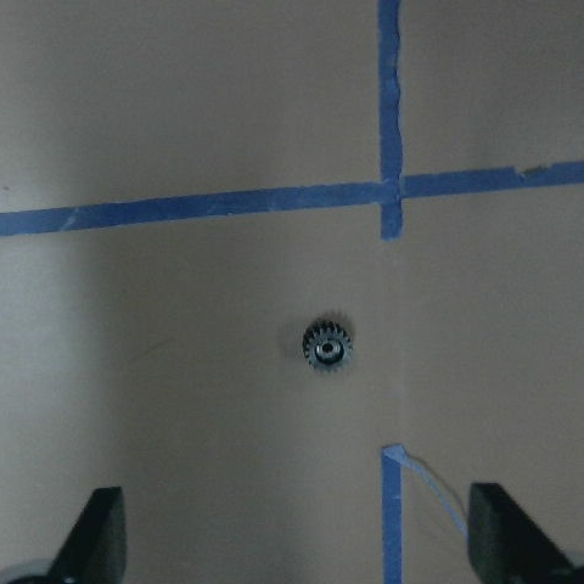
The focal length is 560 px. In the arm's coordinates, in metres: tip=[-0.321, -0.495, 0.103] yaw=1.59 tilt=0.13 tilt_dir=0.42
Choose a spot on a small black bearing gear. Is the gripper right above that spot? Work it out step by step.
Small black bearing gear: pixel (327, 347)
Going straight down, the gripper lands at: (264, 362)
Gap right in the picture ≈ 0.030 m
Gap up in the picture ≈ 0.007 m
Picture right, in the arm's axes = (cos(yaw), sin(yaw)) = (cos(1.59), sin(1.59)) = (-0.019, 1.000)
Picture up, in the arm's axes = (-sin(yaw), cos(yaw)) = (-1.000, -0.019)
Move = gap right × picture right + gap up × picture up = 0.030 × (-0.019, 1.000) + 0.007 × (-1.000, -0.019) = (-0.008, 0.030) m
Target = tip + move = (-0.321, -0.495) + (-0.008, 0.030) = (-0.329, -0.465) m
Distance to move = √((-0.008)² + 0.030²) = 0.031 m
Lined up (within 0.02 m)? 0.031 ≥ 0.02, so no
